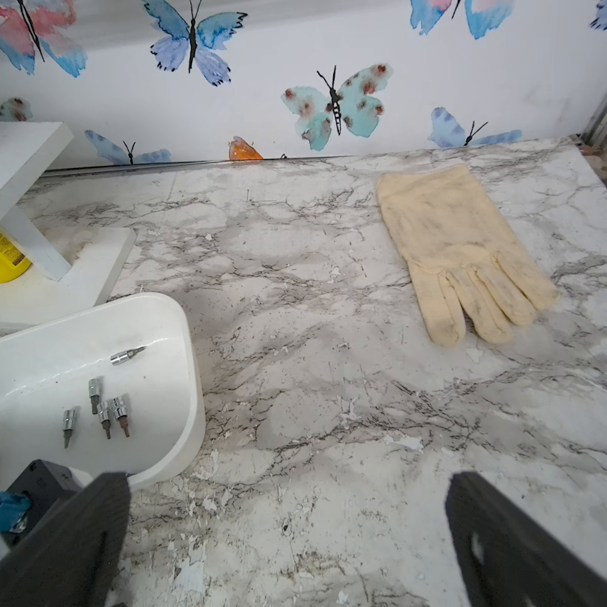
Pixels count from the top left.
distance from fingertips to the cream glove at pixel x=474, y=270	14.0 inches
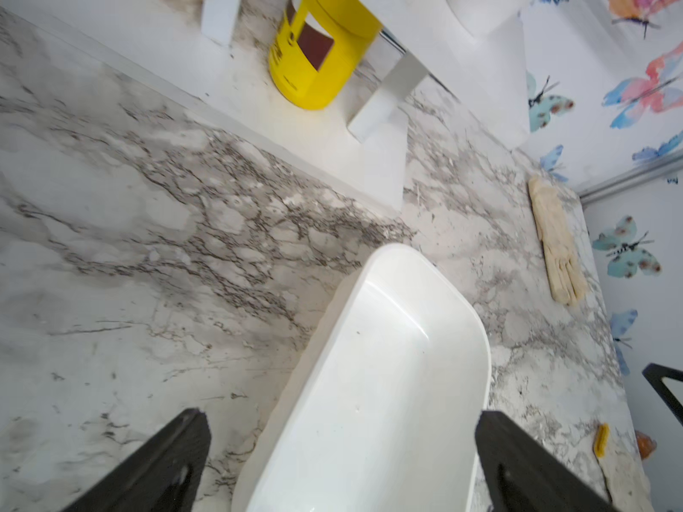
distance from fingertips to the yellow container at pixel x=327, y=33	9.7 inches
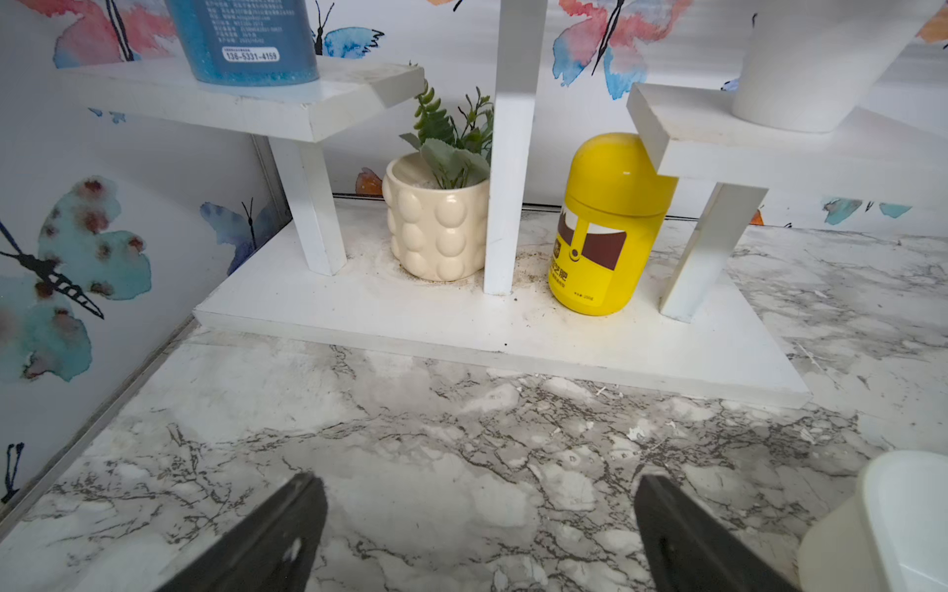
distance from fingertips to the yellow container at pixel x=617, y=204	7.3 inches
